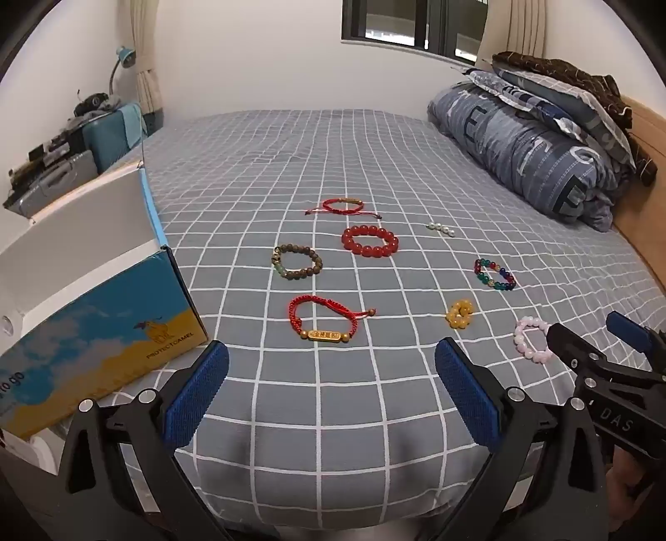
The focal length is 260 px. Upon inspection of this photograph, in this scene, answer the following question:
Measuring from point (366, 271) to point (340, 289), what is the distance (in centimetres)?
4.3

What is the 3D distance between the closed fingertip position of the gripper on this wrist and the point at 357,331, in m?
0.109

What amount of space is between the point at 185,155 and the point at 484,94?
1129 millimetres

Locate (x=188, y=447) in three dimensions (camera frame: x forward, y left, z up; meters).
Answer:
(0.139, 0.109, -0.134)

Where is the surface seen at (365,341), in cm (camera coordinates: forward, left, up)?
(22.6, -3.1, -6.2)

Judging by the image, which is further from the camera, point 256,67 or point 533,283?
point 256,67

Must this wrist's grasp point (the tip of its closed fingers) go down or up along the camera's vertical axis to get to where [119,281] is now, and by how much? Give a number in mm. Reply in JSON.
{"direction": "up", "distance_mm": 29}

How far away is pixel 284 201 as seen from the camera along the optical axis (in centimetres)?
43.5

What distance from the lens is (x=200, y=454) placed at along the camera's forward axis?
5.40 inches

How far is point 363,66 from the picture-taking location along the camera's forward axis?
0.898 m

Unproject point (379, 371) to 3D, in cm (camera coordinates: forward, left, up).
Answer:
(20.1, -4.1, -8.3)

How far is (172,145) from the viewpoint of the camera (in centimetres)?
79.4

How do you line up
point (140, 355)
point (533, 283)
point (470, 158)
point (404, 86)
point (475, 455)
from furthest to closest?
point (404, 86) → point (470, 158) → point (533, 283) → point (140, 355) → point (475, 455)

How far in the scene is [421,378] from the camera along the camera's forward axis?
19.7cm

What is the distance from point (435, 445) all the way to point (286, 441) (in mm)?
112

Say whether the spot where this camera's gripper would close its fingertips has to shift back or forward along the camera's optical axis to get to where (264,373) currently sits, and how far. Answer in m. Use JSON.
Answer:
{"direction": "forward", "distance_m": 0.064}

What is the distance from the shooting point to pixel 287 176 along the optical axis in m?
0.541

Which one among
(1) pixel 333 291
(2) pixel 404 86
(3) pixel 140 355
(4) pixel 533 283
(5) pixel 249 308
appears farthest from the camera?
(2) pixel 404 86

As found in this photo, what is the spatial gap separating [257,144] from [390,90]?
2.376 feet

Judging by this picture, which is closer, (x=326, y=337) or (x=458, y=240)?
(x=326, y=337)

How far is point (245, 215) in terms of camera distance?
390 mm

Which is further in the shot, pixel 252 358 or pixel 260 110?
pixel 260 110

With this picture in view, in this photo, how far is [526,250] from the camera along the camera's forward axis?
355mm

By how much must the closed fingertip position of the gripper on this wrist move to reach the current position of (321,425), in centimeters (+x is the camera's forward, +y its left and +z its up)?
(3.3, 0.7, -7.7)

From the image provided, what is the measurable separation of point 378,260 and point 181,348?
0.245 meters

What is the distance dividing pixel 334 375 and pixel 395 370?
5.2 centimetres

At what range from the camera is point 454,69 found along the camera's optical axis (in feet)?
2.787
